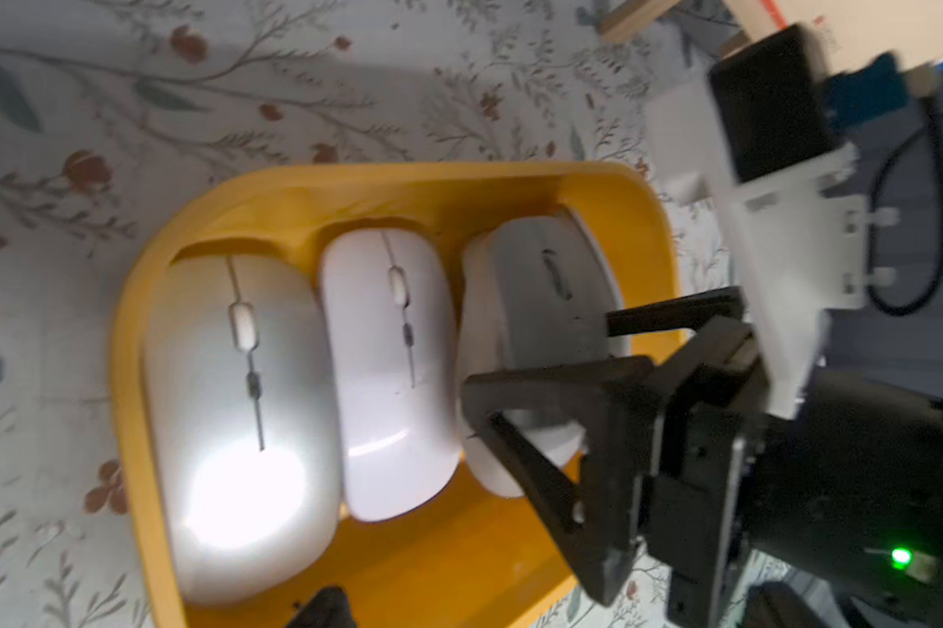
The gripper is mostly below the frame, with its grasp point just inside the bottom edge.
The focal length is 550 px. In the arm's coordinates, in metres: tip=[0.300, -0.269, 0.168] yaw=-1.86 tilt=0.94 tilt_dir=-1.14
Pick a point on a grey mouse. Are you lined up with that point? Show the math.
Grey mouse: pixel (242, 403)
Going straight down, the gripper lands at: (276, 491)
Error right in the image ≈ -0.012 m
Error up in the image ≈ 0.027 m
Image right, in the arm's axes = (cos(yaw), sin(yaw)) = (cos(-1.86), sin(-1.86)) = (-0.285, -0.958)
Image up, in the arm's axes = (-sin(yaw), cos(yaw)) = (0.958, -0.285)
Move = error right * image right + error up * image up = -0.012 * (-0.285, -0.958) + 0.027 * (0.958, -0.285) = (0.029, 0.004) m
New position = tip + move = (0.300, -0.269) + (0.029, 0.004) = (0.329, -0.265) m
Distance to move = sqrt(0.029^2 + 0.004^2) = 0.029 m
Lined up (within 0.02 m)? 0.029 >= 0.02, so no
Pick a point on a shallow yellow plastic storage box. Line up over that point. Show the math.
Shallow yellow plastic storage box: pixel (450, 574)
Going straight down, the gripper lands at: (276, 491)
Error right in the image ≈ 0.074 m
Error up in the image ≈ -0.045 m
Image right, in the arm's axes = (cos(yaw), sin(yaw)) = (cos(-1.86), sin(-1.86)) = (-0.285, -0.958)
Image up, in the arm's axes = (-sin(yaw), cos(yaw)) = (0.958, -0.285)
Move = error right * image right + error up * image up = 0.074 * (-0.285, -0.958) + (-0.045) * (0.958, -0.285) = (-0.064, -0.058) m
New position = tip + move = (0.300, -0.269) + (-0.064, -0.058) = (0.236, -0.327) m
Distance to move = sqrt((-0.064)^2 + (-0.058)^2) = 0.086 m
Lined up before the move (within 0.02 m)? 0.086 >= 0.02, so no
